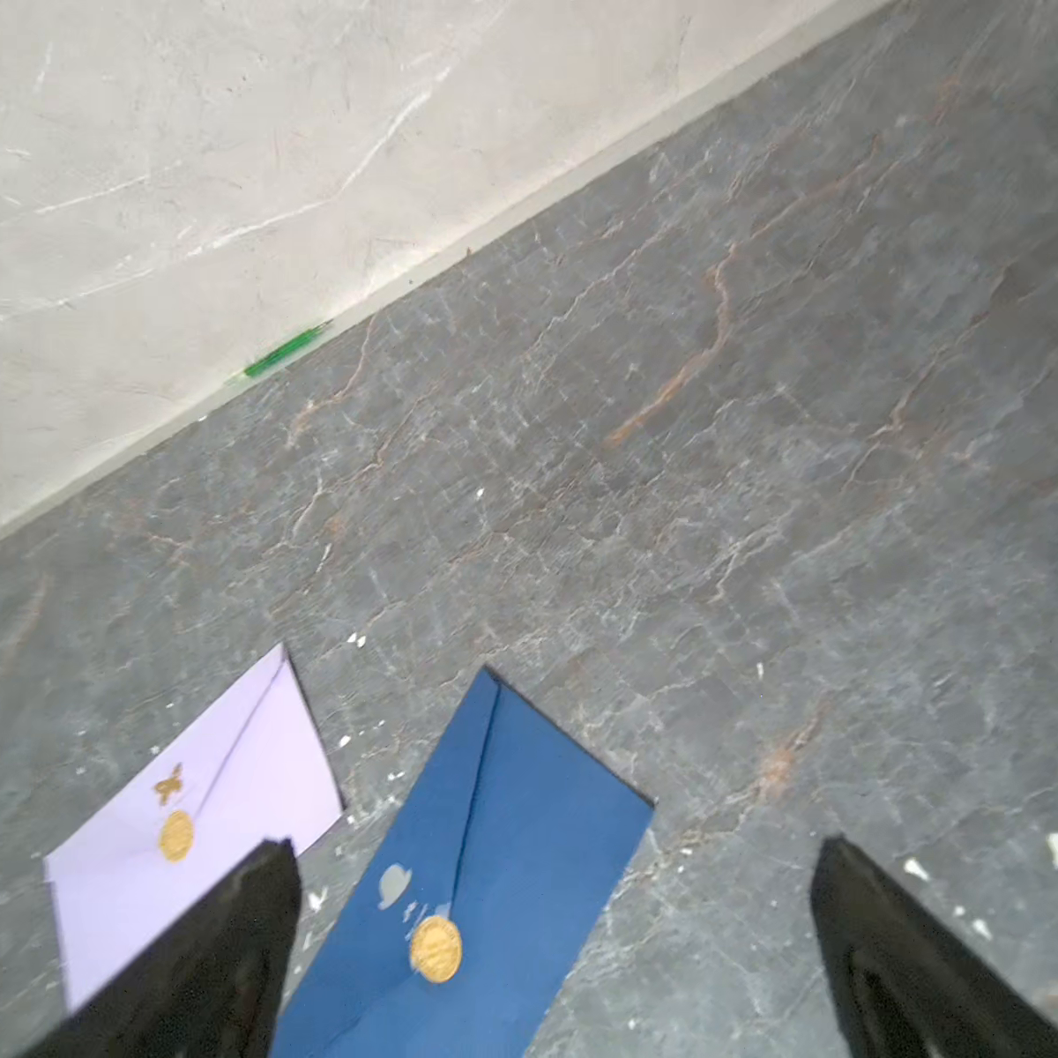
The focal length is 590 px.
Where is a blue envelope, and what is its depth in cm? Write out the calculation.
Position in the image: (510, 843)
Opposite edges: (373, 859), (569, 972)
Size in pixels = √((569 - 373)² + (972 - 859)²) = 226 px
Physical size ≈ 11.1 cm
Depth = focal length × physical size / size in pixels = 590 × 11.1 / 226 = 29.0 cm
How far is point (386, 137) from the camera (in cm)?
34.0
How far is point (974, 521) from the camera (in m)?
0.24
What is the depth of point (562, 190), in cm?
38.3
